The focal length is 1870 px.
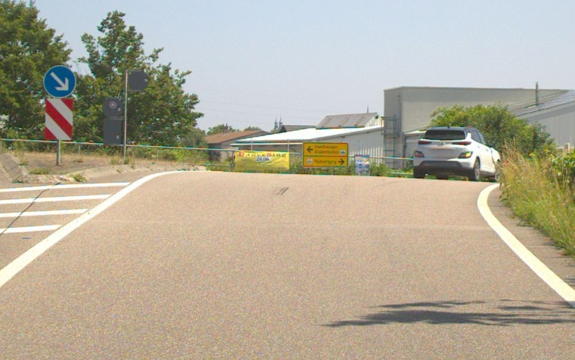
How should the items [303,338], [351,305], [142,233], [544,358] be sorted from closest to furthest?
[544,358]
[303,338]
[351,305]
[142,233]

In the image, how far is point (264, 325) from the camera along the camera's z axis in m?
12.4

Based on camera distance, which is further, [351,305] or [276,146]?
[276,146]

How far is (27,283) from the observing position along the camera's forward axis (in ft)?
48.7

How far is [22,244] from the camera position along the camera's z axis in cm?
1868

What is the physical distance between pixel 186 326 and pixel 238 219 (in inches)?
423

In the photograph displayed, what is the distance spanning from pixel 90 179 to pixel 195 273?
1591cm

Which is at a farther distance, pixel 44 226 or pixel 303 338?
pixel 44 226

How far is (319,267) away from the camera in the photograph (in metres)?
16.5

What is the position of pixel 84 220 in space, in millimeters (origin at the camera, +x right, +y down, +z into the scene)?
(-2419, 484, 22418)

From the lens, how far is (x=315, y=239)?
1978 centimetres

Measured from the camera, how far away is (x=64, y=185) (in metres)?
30.0

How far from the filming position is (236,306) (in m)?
13.5

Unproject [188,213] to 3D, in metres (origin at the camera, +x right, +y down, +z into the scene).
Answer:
(-1.29, 0.43, 24.21)

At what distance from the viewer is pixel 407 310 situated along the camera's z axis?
43.5ft

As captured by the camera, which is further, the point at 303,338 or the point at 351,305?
the point at 351,305

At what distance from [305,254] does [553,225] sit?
5013 mm

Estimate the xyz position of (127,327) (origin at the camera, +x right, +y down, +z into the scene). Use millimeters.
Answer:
(-1040, 947, 12199)

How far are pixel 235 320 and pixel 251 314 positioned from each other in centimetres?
22

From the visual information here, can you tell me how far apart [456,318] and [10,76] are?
207ft

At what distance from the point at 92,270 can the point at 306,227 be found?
603 centimetres

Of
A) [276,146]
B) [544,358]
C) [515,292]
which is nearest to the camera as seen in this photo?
[544,358]

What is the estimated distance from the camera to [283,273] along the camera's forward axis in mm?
15895
